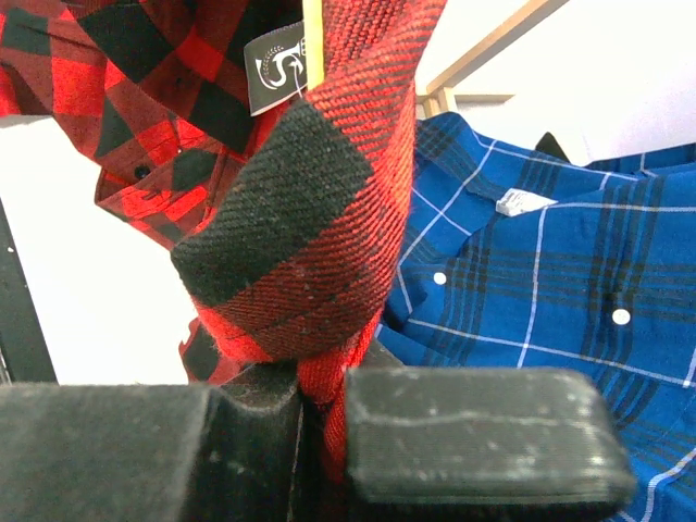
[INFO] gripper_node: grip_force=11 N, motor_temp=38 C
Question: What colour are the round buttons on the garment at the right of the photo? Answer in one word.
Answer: White

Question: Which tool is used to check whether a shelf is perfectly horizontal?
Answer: A spirit level

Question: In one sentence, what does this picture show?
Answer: A gripper's dark jaws are holding a piece of checked fabric, with another checked garment lying on a white surface nearby.

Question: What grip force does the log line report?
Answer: The log line reports a grip force of 11 N.

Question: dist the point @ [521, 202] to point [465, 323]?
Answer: The distance of the point @ [521, 202] from point [465, 323] is about 14.6 cm.

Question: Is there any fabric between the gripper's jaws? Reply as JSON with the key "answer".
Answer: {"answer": "yes"}

